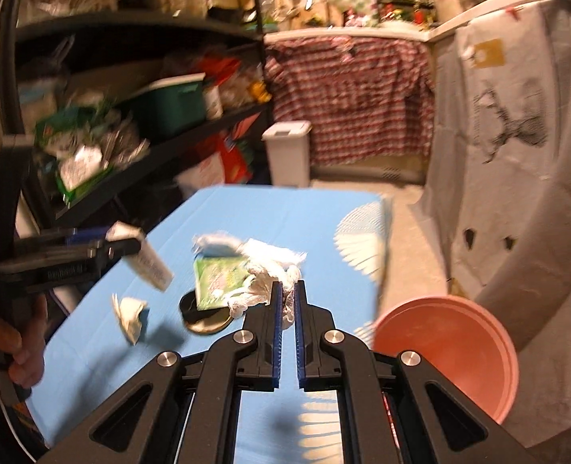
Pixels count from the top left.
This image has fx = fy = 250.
Point [305, 179] is less than 2.3 m from camera, true? Answer yes or no.

Yes.

Give a pixel on a green wrapper, and its distance along the optical axis in m.

[218, 282], 0.317 m

Give the pixel coordinates of a pink bin.

[448, 348]

